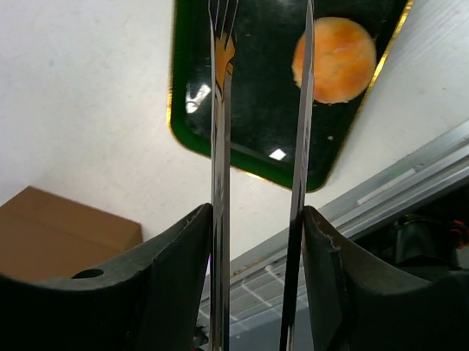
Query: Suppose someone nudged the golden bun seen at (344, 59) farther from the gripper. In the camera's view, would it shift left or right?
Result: right
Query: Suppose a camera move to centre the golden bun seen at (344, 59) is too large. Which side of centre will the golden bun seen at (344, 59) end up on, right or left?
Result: left
